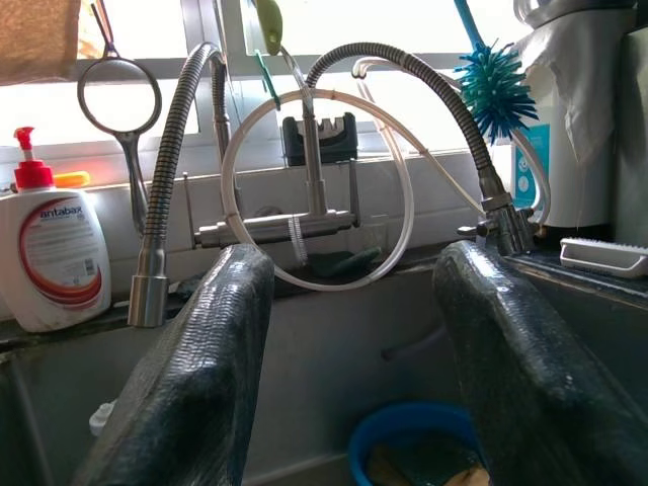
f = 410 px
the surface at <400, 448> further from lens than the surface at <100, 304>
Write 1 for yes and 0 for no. 1
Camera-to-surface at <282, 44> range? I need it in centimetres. Around 39.7 cm.
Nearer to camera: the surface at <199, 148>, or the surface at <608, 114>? The surface at <608, 114>.
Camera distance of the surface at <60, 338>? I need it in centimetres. Around 37.9 cm.
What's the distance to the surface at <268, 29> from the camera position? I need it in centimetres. Around 38.8 cm.
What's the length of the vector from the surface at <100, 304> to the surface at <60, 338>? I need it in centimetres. Around 4.5 cm.
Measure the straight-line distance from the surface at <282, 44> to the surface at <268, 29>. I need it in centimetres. Around 1.8 cm.
